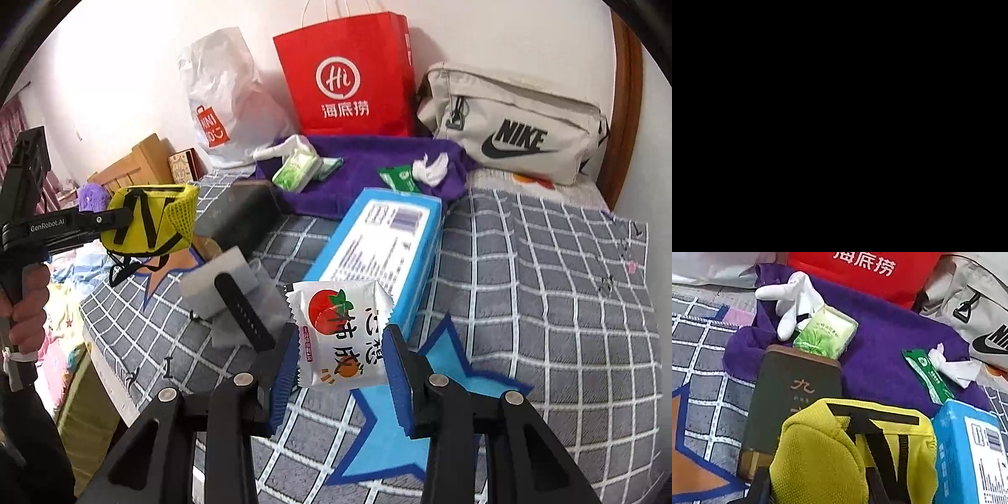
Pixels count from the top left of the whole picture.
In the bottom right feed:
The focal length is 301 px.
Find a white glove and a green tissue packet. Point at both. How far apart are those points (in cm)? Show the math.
White glove: pixel (796, 300), depth ≈ 39.4 cm
Green tissue packet: pixel (826, 332), depth ≈ 36.0 cm
Offset in the image plane ≈ 6.6 cm
Depth offset = 39.4 − 36.0 = 3.4 cm
Distance = √(offset in the image plane² + depth offset²) = √(6.6² + 3.4²) = 7.4 cm
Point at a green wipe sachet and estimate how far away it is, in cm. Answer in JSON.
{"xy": [928, 373], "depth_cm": 43.5}
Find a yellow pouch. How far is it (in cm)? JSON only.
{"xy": [850, 466], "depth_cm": 10.4}
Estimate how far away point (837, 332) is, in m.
0.366
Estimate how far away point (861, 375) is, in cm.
38.1
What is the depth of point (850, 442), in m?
0.108
